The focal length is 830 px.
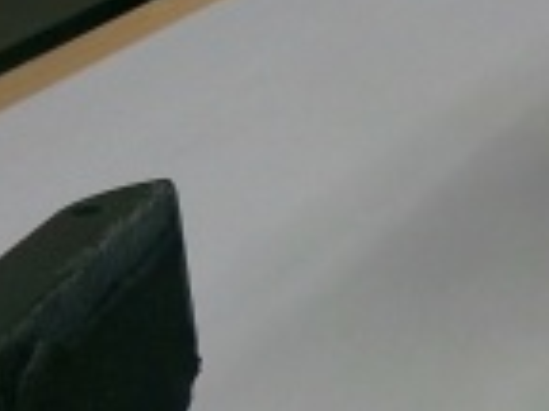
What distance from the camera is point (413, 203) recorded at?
30.7 centimetres

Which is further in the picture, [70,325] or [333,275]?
[333,275]

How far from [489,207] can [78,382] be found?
9.14 inches

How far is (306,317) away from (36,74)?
0.337m

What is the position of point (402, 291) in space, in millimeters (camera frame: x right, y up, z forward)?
(42, -28, 270)

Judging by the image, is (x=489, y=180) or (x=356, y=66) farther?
(x=356, y=66)

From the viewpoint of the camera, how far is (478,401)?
0.223 metres

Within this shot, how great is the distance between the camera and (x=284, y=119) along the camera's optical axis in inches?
15.12

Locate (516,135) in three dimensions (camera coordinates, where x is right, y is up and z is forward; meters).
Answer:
(0.097, 0.029, 0.326)

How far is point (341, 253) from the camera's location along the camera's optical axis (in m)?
0.295

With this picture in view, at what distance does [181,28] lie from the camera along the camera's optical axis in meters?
0.503

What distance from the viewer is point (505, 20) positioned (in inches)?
16.10

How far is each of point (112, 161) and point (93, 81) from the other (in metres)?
0.092

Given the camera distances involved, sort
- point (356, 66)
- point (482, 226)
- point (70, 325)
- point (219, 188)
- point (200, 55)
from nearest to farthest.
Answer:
point (70, 325) → point (482, 226) → point (219, 188) → point (356, 66) → point (200, 55)

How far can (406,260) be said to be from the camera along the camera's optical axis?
0.922 feet

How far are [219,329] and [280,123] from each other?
0.130 m

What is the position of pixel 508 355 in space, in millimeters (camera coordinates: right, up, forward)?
(68, -44, 234)

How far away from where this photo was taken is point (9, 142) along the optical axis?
43.3 centimetres

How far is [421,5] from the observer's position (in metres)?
0.450

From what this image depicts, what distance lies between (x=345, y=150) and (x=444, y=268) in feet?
0.305

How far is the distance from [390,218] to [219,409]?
3.78 inches

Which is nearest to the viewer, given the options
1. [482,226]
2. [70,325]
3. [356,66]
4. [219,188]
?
[70,325]
